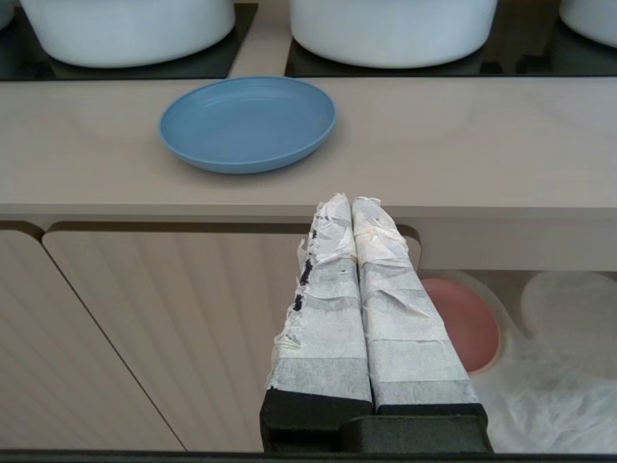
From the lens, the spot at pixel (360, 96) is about 548 mm away.
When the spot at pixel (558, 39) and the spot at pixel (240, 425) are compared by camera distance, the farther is the spot at pixel (240, 425).
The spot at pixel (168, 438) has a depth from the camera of 840 mm.
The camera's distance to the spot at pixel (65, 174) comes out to 454 mm.
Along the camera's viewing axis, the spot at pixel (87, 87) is 595 mm out.
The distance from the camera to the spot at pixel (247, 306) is 507 mm.
